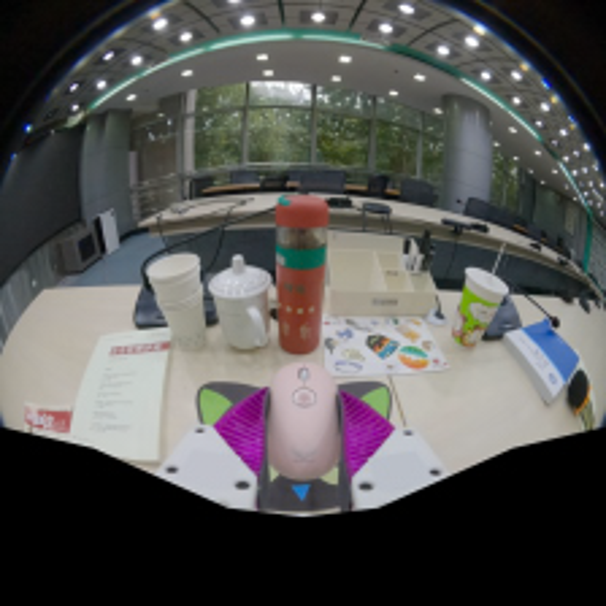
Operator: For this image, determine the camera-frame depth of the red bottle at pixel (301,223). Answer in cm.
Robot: The z-distance from the camera to the red bottle at pixel (301,223) is 25.7 cm.
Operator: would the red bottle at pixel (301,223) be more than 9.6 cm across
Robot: No
